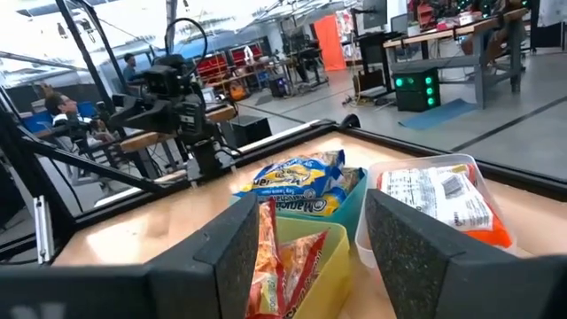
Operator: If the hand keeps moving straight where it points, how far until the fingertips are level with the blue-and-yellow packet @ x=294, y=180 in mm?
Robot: 250 millimeters
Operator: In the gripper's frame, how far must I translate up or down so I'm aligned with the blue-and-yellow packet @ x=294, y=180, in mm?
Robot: down: 102 millimeters
